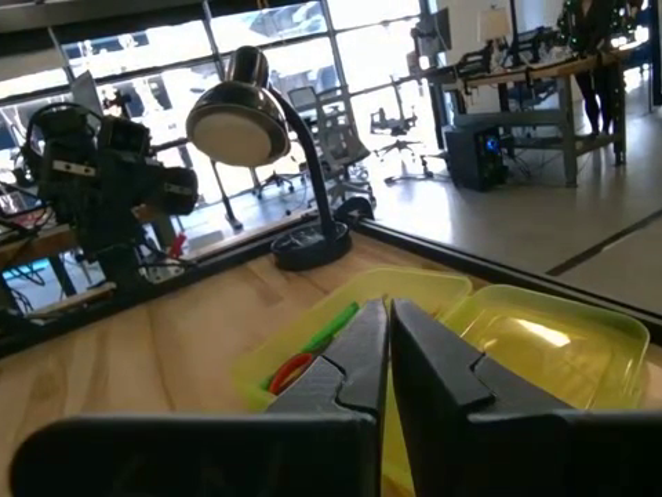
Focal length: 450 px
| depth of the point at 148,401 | 1.5 feet |
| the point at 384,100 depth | 17.1 feet |
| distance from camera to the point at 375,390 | 0.2 feet |
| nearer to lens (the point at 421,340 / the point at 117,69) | The point at 421,340 |
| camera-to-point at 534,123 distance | 10.7 feet |
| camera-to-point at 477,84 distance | 11.4 feet |
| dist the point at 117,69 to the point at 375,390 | 19.1 feet |
